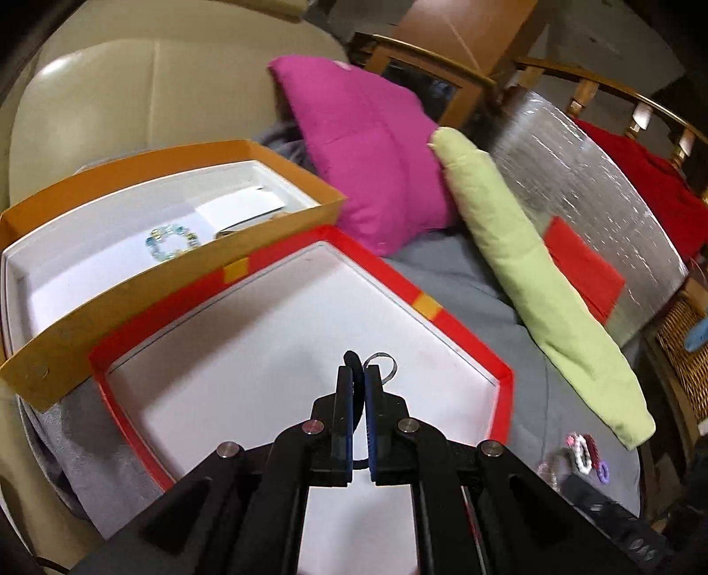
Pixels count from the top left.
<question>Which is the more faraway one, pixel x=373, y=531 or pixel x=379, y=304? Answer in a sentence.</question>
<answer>The farther one is pixel x=379, y=304.</answer>
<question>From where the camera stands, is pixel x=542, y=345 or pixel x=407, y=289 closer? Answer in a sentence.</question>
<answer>The closer one is pixel x=407, y=289.</answer>
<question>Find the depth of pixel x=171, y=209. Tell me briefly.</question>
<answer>Around 23.9 cm.</answer>
